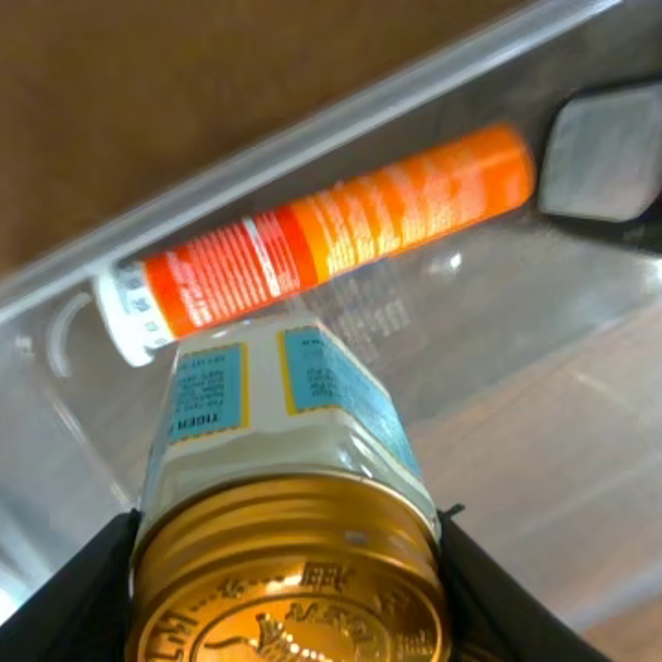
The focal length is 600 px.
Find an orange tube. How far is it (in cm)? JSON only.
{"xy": [274, 254], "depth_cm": 17.9}
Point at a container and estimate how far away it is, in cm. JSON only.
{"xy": [626, 387], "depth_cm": 24.5}
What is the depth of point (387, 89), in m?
0.202
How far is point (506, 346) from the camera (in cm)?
23.3
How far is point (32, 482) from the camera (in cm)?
22.2
